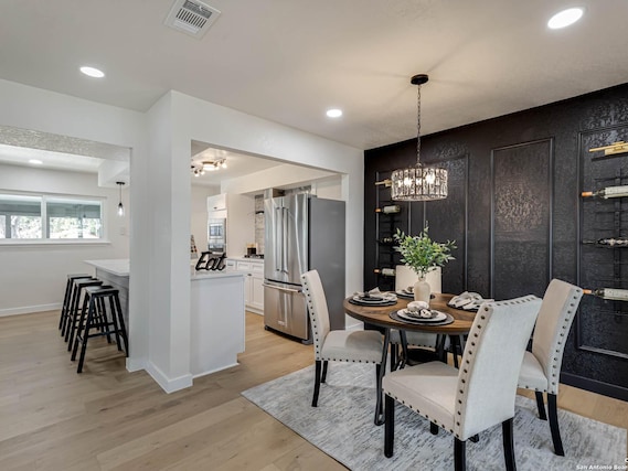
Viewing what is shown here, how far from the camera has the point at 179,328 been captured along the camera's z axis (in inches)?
107

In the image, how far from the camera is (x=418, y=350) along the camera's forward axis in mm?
2843

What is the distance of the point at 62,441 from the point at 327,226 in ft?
10.0

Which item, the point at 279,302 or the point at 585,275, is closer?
the point at 585,275

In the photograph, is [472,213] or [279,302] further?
[279,302]

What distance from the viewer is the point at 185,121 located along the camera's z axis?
276 cm

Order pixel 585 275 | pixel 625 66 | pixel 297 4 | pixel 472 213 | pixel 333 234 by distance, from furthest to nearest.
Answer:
pixel 333 234, pixel 472 213, pixel 585 275, pixel 625 66, pixel 297 4

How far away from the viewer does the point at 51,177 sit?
5.65 meters

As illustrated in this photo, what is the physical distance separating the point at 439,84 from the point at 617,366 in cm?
272

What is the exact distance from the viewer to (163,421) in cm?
224

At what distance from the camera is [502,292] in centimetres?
322

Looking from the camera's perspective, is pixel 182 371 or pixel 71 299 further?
pixel 71 299

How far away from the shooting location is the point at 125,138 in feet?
9.98

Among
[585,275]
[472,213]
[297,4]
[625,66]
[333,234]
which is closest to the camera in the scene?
[297,4]

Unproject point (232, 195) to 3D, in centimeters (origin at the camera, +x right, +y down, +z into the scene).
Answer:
(-155, -75, 608)

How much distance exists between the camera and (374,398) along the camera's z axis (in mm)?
2540

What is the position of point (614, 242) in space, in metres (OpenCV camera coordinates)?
(2.41, 0.05, 2.52)

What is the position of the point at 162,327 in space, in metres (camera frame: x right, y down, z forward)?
(-1.32, 0.80, 2.80)

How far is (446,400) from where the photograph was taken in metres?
1.60

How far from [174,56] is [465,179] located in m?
3.01

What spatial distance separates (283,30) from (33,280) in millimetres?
6080

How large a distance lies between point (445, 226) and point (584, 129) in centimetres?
149

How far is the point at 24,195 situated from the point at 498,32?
280 inches
